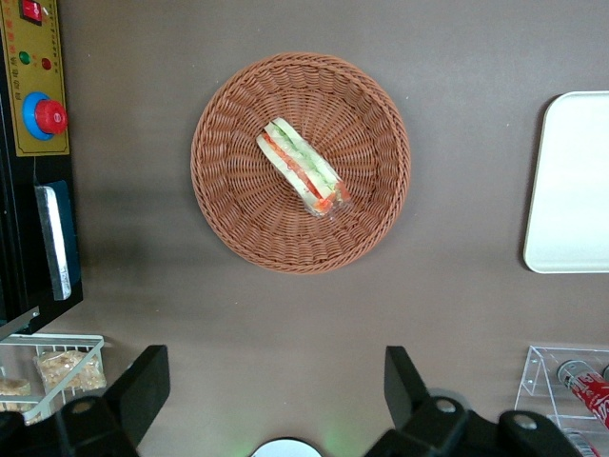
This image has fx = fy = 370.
**What lateral and vertical jog brings the TCP onto the line toward the round reddish-brown basket near 337,107 (cm)? Roughly is fine.**
Right 6 cm, then up 17 cm.

**How far must the end effector move forward until its tips are level with the round reddish-brown basket near 337,107 (cm)? Roughly is fine.**
38 cm.

